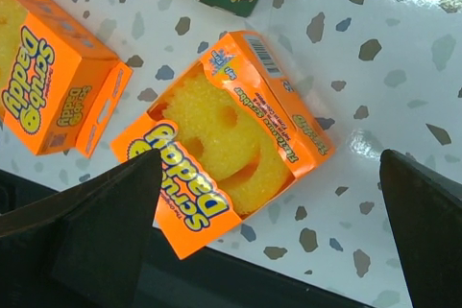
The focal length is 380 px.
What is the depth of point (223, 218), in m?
0.26
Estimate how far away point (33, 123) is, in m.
0.31
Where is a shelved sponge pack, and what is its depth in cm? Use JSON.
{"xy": [237, 136], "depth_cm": 24.9}
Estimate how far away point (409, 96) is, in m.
0.24
